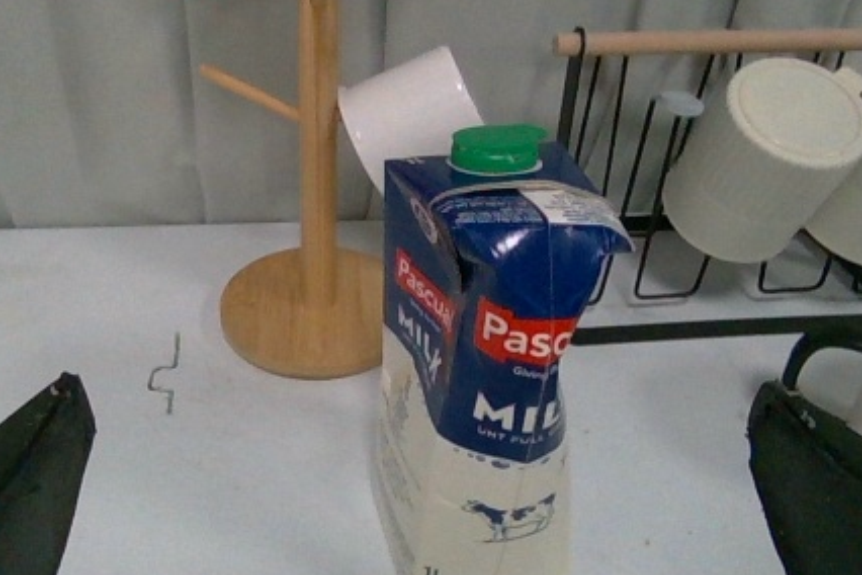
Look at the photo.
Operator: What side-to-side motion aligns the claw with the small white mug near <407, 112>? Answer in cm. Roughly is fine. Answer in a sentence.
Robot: Laterally, the small white mug near <407, 112> lies away from the gripper tips by 3 centimeters right.
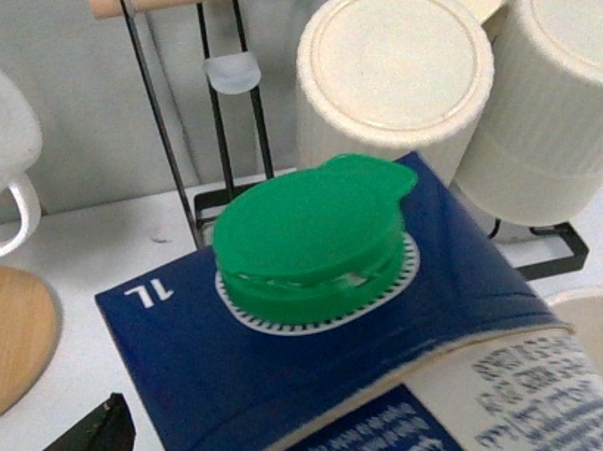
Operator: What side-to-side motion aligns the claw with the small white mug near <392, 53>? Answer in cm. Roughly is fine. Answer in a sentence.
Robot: Laterally, the small white mug near <392, 53> lies away from the gripper tips by 2 centimeters right.
